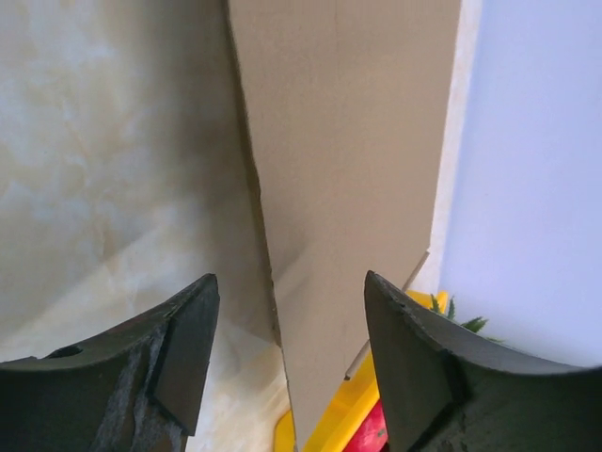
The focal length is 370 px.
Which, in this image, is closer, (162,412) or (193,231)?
(162,412)

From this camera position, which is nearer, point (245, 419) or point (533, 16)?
point (245, 419)

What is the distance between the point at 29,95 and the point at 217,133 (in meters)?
0.084

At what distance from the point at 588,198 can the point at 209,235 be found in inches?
26.31

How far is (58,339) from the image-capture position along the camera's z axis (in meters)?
0.148

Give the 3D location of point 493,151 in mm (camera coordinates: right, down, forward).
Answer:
(346, -140, 657)

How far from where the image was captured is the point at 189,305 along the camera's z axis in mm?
107

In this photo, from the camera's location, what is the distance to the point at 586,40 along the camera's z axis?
1.709 ft

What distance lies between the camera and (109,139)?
145mm

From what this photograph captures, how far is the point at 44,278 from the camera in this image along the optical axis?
0.138 meters

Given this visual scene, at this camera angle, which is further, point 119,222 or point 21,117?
point 119,222

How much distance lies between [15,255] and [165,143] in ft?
0.239

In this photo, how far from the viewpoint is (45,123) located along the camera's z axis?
126mm

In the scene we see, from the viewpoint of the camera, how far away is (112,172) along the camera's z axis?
0.150 m

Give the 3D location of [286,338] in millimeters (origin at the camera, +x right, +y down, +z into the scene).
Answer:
(-7, 53, 177)

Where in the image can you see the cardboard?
[349, 141]

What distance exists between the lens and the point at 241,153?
0.209 m

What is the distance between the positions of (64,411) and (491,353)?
75mm
